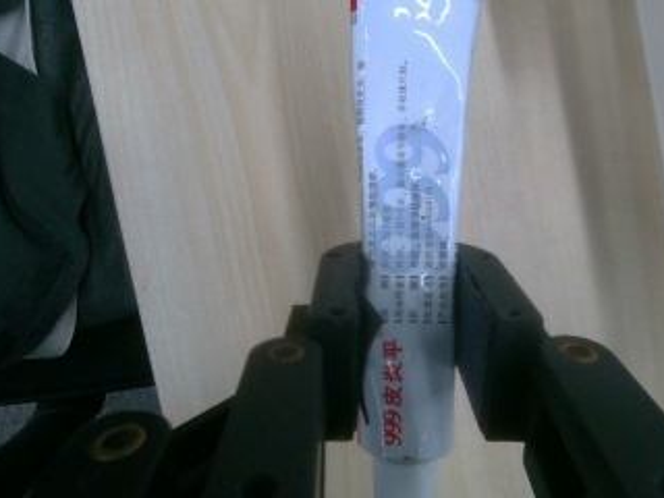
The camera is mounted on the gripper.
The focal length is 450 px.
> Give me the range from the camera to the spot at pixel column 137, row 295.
Approx. 18.5 centimetres
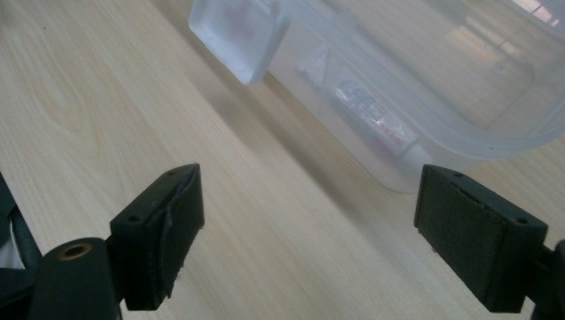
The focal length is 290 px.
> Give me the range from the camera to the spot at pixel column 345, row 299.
Approx. 18.6 centimetres
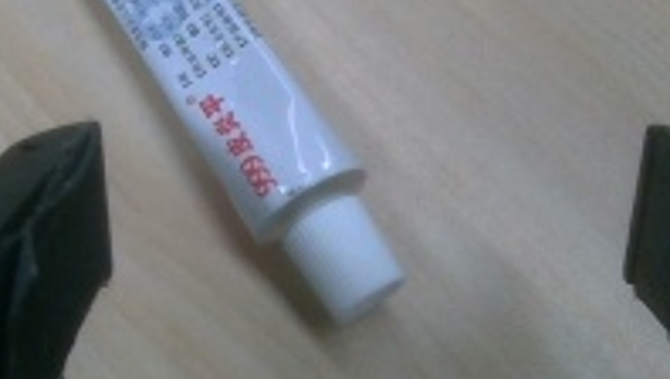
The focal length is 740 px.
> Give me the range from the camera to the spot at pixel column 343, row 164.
Approx. 11.9 centimetres
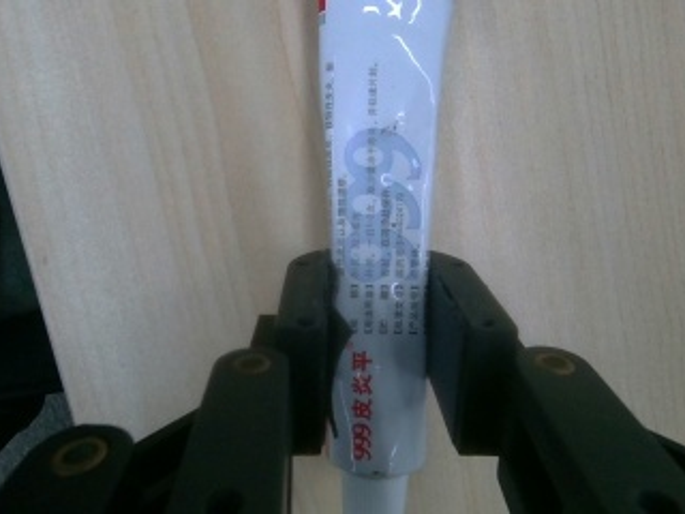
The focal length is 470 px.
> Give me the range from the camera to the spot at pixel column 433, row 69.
Approx. 8.0 centimetres
